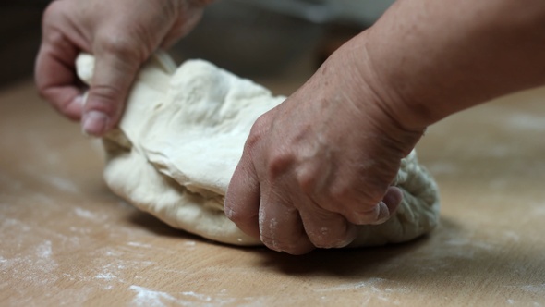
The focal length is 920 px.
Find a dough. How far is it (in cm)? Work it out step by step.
Pixel: (207, 153)
Opposite edges: (79, 75), (437, 222)
Size in pixels = √((437 − 79)² + (222 − 75)²) = 387 px
Actual size ≈ 27.0 cm
Depth = focal length × actual size / size in pixels = 920 × 27.0 / 387 = 64.2 cm
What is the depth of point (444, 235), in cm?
65.2
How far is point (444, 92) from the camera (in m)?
0.502
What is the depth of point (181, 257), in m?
0.606
